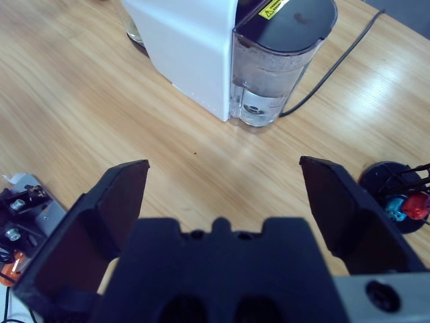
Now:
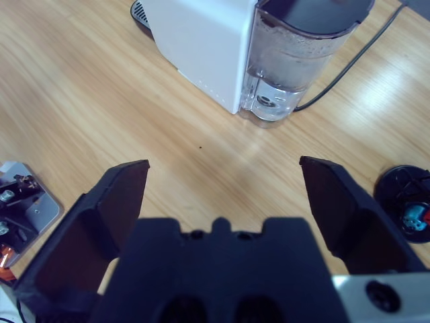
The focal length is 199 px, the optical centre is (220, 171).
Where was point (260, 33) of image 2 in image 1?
[239, 53]
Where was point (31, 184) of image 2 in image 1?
[41, 193]
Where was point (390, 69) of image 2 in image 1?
[369, 73]
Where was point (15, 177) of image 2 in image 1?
[25, 187]
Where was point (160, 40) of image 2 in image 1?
[154, 57]
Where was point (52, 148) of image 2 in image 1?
[59, 159]
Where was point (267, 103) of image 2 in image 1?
[253, 111]
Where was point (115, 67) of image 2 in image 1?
[114, 83]
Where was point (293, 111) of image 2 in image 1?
[279, 116]
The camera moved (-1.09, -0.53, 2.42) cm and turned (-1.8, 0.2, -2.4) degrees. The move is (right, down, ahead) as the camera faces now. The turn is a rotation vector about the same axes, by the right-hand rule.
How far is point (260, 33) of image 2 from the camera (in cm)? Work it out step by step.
In image 1: (239, 53)
Lens distortion: small
Without the rotation = (239, 53) rotated by (1.8, -0.2, 2.4) degrees = (244, 45)
Parallax in x = 244 - 260 = -16 px
Pixels from centre = 244 - 220 = 24 px
Depth = (focal length * move right - pixels from centre * move ahead) / parallax = (199 * (-1.09) - 24 * 2.42) / (-16) = (-216.91 - 58.08) / (-16) = -274.99 / (-16) = 17.2 cm
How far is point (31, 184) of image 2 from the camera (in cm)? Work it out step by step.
In image 1: (41, 193)
Lens distortion: small
Without the rotation = (41, 193) rotated by (1.8, -0.2, 2.4) degrees = (40, 179)
Parallax in x = 40 - 31 = 9 px, too small to triangulate
Estimated depth: about 26.4 cm
